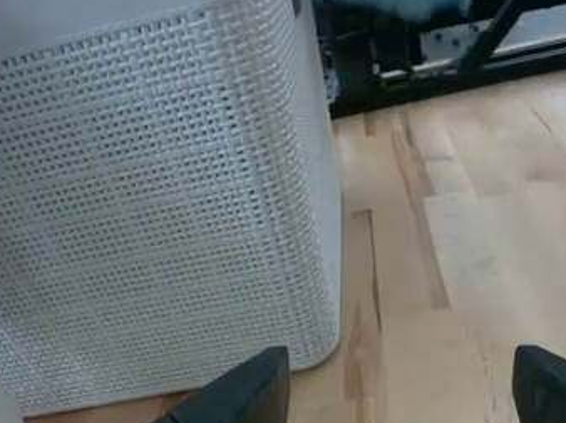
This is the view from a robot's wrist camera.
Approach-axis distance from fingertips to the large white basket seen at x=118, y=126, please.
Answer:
14.9cm.
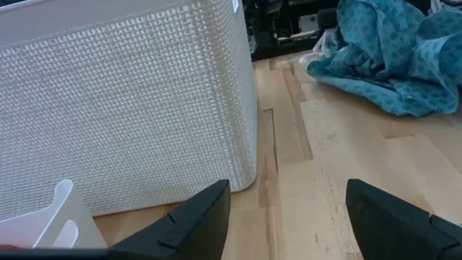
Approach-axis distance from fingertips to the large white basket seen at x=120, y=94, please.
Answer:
15.4cm.
